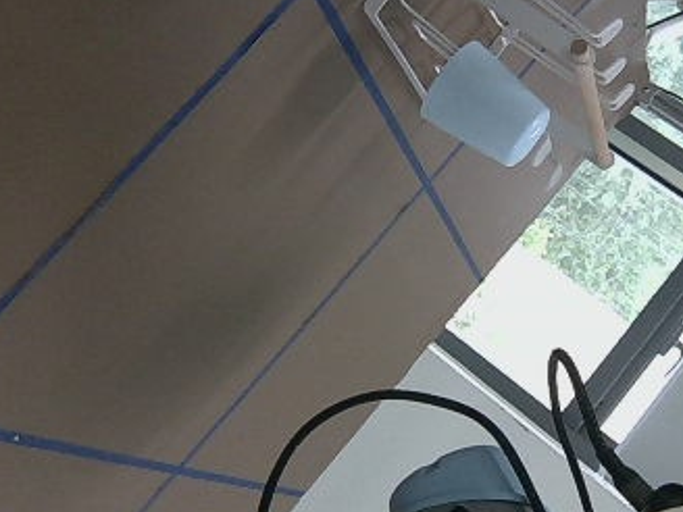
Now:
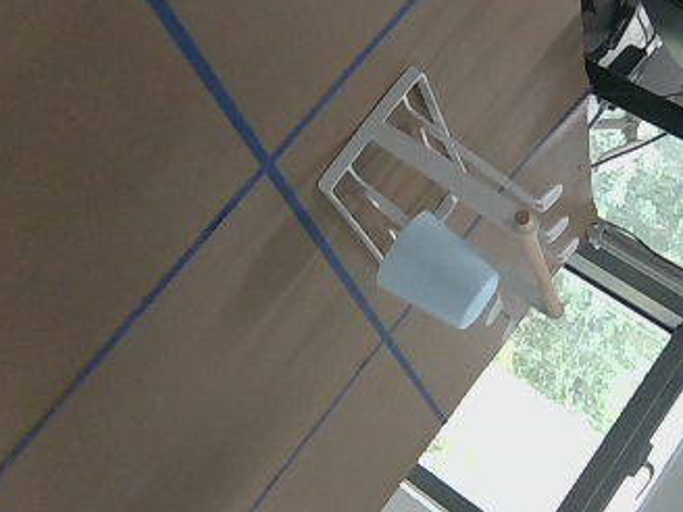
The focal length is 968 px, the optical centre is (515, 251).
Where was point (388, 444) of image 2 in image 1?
[424, 294]
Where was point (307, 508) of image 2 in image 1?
[340, 351]
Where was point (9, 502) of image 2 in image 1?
[42, 309]
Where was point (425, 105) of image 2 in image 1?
out of view
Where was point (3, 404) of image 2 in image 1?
[34, 206]
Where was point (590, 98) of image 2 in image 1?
out of view
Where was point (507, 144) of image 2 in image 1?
out of view
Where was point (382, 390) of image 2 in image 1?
[419, 238]
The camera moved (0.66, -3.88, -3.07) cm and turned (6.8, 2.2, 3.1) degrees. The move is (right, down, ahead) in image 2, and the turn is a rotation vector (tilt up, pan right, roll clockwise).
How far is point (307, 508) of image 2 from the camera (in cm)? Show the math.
Match in image 1: (340, 351)
Lens distortion: small
Corrected for the turn = (340, 351) rotated by (-6.8, -2.2, -3.1) degrees = (306, 481)
Shift in y = 481 - 508 = -27 px
Pixels from centre = 481 - 251 = 230 px
Depth = (focal length · move down - pixels from centre · move ahead) / shift = (968 · (-3.88) - 230 · (-3.07)) / (-27) = (-3755.84 - (-706.1)) / (-27) = -3049.74 / (-27) = 113.0 cm
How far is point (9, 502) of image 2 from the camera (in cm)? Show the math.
Match in image 1: (42, 309)
Lens distortion: small
Corrected for the turn = (42, 309) rotated by (-6.8, -2.2, -3.1) degrees = (-6, 456)
Shift in y = 456 - 502 = -46 px
Pixels from centre = 456 - 251 = 205 px
Depth = (focal length · move down - pixels from centre · move ahead) / shift = (968 · (-3.88) - 205 · (-3.07)) / (-46) = (-3755.84 - (-629.35)) / (-46) = -3126.49 / (-46) = 68.0 cm
